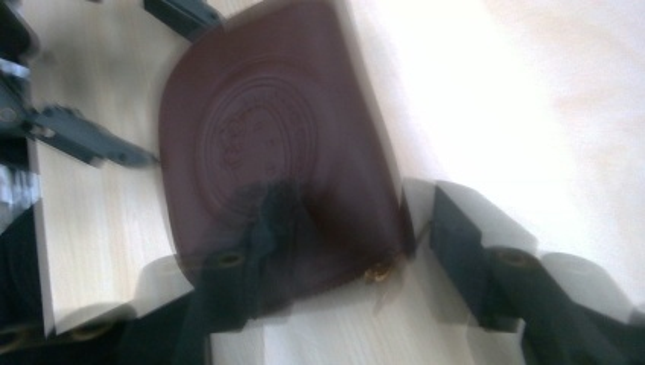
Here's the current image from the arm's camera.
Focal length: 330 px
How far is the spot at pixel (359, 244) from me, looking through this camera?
8.6 centimeters

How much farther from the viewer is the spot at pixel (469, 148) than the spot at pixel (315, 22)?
2.1 centimeters

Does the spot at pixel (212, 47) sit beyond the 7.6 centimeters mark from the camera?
Yes

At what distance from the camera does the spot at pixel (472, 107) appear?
13.2 centimeters

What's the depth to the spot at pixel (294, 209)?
9.2 centimeters

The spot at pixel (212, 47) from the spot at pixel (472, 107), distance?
10.5 centimeters

